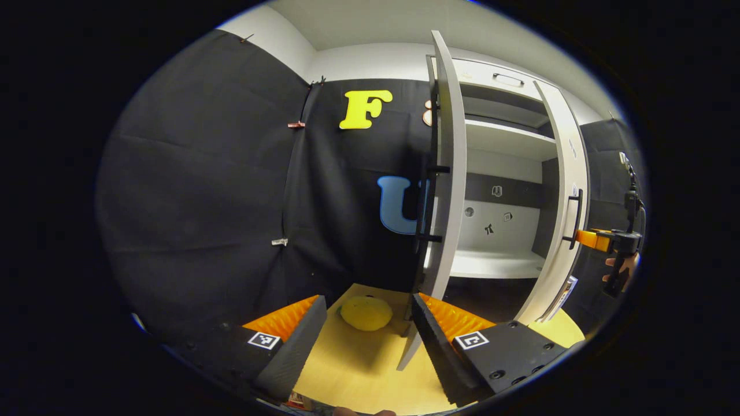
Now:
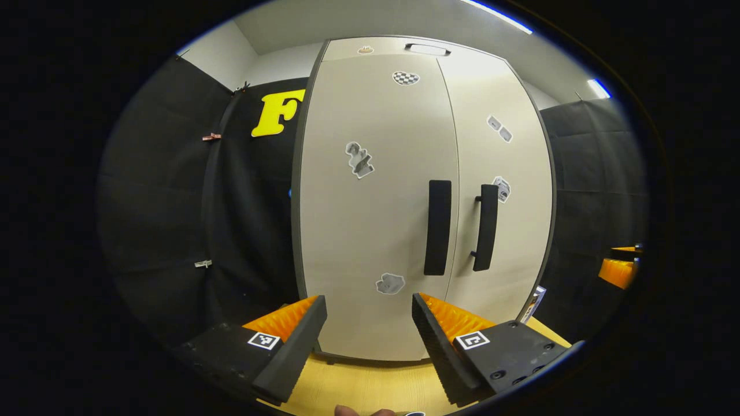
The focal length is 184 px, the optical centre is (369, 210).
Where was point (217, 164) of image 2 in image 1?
[303, 151]
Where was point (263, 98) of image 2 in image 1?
[346, 94]
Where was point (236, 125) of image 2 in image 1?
[320, 116]
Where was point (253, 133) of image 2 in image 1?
[341, 125]
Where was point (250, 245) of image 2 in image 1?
[332, 227]
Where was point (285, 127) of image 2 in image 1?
[373, 124]
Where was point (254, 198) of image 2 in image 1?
[343, 185]
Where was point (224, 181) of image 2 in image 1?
[310, 167]
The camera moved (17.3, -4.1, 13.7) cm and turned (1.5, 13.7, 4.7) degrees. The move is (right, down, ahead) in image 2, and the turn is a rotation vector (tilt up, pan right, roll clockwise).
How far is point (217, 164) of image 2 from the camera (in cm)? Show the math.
Same point in image 1: (303, 151)
Lens distortion: too large to triangulate
Depth by eye ≈ 68.1 cm
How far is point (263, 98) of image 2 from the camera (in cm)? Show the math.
Same point in image 1: (346, 94)
Lens distortion: too large to triangulate
Depth by eye ≈ 72.4 cm
